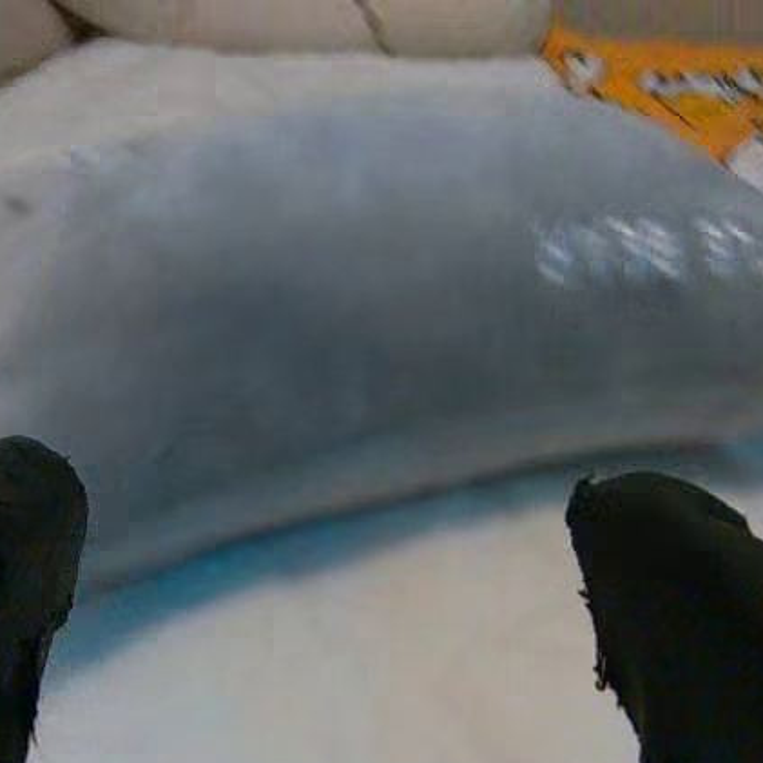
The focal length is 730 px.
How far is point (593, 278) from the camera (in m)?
0.273
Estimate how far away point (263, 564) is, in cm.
29.2
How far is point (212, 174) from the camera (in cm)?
26.7
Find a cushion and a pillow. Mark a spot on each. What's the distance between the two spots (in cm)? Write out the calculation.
Cushion: pixel (484, 31), depth ≈ 100.4 cm
Pillow: pixel (296, 316), depth ≈ 24.4 cm
Offset in the image plane ≈ 58.4 cm
Depth offset = 100.4 - 24.4 = 76.0 cm
Total distance = √(offset in the image plane² + depth offset²) = √(58.4² + 76.0²) = 95.8 cm
